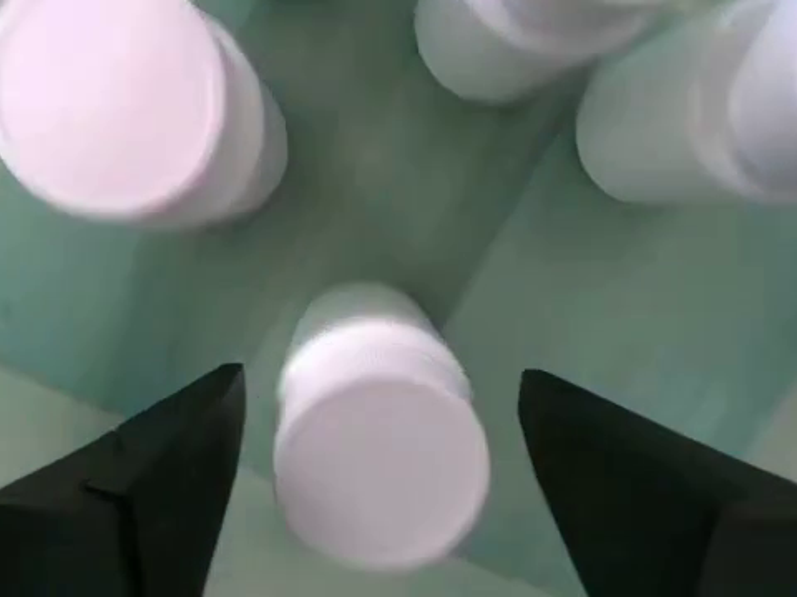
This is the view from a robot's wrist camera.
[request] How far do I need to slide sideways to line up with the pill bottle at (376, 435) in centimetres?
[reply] left by 0.4 cm
